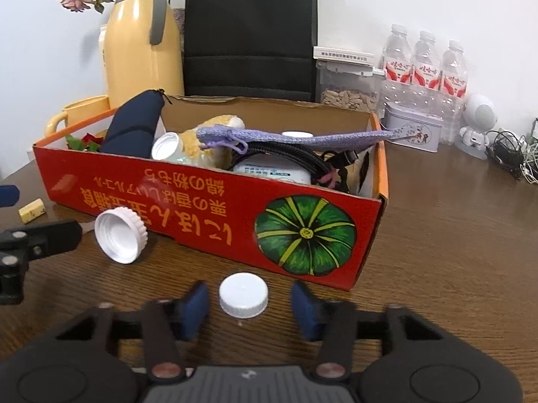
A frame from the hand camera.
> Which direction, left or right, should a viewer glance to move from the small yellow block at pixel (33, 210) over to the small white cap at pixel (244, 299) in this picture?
Right.
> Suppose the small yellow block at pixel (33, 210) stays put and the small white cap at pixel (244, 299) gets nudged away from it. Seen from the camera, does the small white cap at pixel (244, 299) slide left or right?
Right.
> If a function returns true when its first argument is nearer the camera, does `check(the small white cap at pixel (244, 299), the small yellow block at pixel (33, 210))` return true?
Yes.
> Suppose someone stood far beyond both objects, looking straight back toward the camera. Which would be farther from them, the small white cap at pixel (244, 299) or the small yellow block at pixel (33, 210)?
The small white cap.
